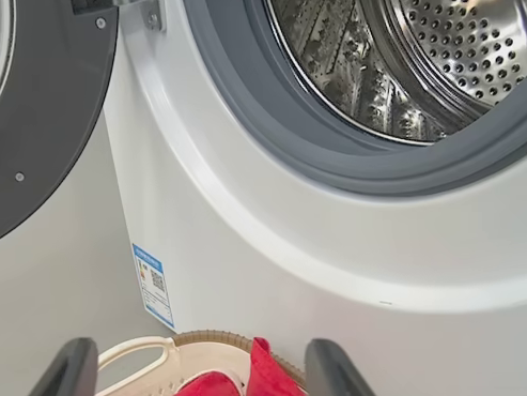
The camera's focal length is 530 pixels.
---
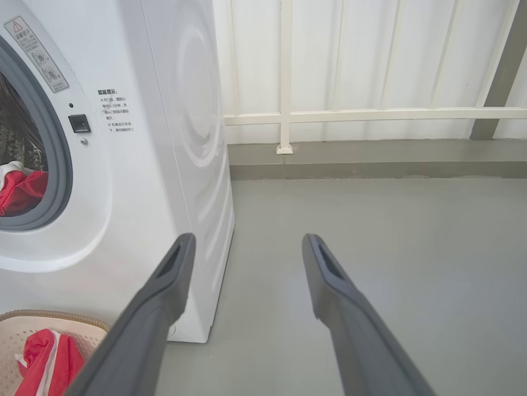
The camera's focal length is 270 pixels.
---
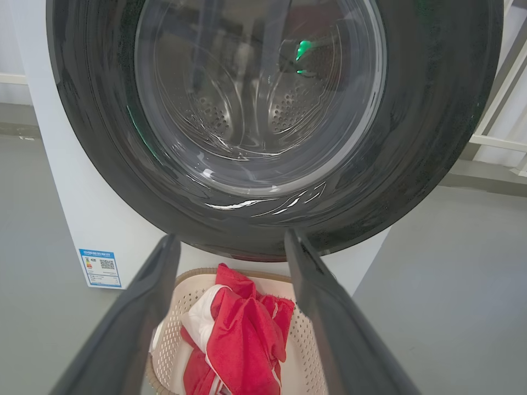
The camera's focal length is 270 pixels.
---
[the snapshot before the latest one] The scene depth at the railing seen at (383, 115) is 102.6cm.
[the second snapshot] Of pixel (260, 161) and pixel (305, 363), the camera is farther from pixel (260, 161).
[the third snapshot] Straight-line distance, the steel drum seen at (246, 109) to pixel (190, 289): 31.7cm.
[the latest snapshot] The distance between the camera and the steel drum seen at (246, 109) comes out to 37.6cm.
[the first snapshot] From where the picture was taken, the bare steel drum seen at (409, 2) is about 63.8cm away.
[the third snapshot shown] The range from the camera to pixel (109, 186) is 36.1cm.
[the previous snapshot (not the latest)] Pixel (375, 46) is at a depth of 94.7cm.
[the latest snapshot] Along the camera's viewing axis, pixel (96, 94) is 30.5cm out.
